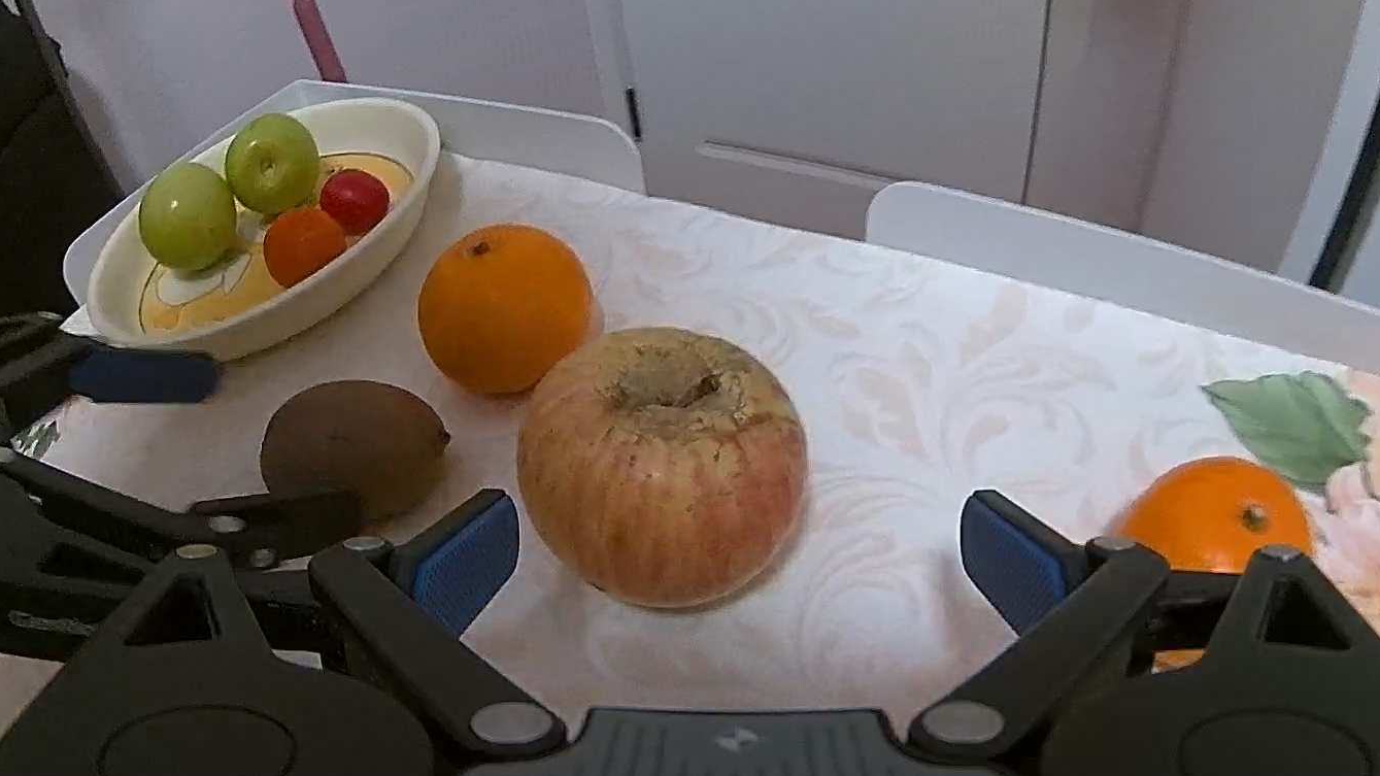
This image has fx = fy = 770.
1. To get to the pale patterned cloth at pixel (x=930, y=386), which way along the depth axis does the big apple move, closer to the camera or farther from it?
farther
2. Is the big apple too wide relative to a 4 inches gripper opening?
no
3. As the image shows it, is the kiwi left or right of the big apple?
left
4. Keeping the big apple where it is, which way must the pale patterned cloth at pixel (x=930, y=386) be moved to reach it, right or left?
left
